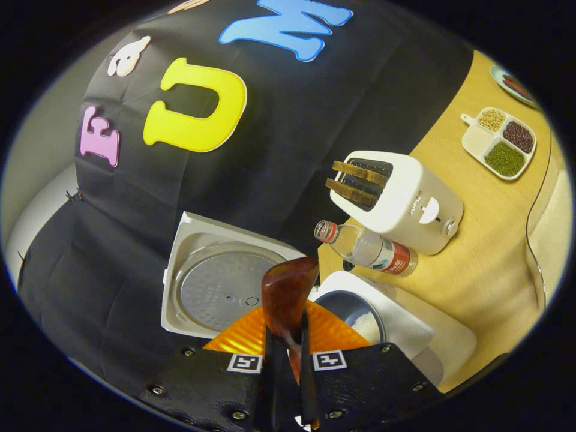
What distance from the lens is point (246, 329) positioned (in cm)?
9.2

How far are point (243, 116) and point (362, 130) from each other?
0.302 meters

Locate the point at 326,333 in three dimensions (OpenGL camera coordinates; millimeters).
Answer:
(22, -76, -89)

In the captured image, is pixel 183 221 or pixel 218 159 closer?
pixel 183 221

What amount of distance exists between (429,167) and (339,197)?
0.772 ft

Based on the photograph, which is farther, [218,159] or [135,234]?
[135,234]

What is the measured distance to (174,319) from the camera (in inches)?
8.71

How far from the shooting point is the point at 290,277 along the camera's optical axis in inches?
3.36

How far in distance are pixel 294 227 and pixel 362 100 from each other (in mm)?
482

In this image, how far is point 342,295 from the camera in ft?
0.791

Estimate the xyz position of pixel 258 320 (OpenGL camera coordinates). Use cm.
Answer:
(-1.8, -7.4, -10.3)

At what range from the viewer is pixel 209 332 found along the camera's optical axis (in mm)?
240

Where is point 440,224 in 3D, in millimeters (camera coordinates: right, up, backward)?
(229, -12, -222)

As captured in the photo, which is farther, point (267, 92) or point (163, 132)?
point (163, 132)

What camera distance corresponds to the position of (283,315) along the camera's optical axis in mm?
91

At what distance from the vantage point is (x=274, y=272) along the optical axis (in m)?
0.089

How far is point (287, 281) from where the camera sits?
3.36 inches

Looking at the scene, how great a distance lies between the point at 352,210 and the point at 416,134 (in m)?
0.352

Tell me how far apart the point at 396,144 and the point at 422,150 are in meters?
0.078

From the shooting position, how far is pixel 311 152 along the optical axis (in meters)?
0.475

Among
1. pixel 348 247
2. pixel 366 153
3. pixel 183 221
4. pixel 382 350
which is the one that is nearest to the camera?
pixel 382 350

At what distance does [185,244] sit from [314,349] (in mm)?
199

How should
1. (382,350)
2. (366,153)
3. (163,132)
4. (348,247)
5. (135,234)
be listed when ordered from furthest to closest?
(135,234) → (163,132) → (366,153) → (348,247) → (382,350)
